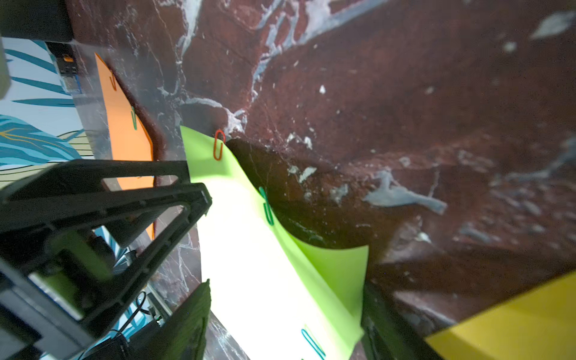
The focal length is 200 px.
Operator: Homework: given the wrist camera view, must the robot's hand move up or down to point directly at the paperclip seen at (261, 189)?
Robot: up
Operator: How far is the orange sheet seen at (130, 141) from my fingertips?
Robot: approximately 26.4 cm
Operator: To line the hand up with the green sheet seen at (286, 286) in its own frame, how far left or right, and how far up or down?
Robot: right: 0.2 cm; down: 2.6 cm
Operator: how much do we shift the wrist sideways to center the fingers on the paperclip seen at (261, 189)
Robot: left: 1.4 cm
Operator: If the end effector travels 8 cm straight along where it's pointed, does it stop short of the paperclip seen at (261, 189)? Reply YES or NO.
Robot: NO
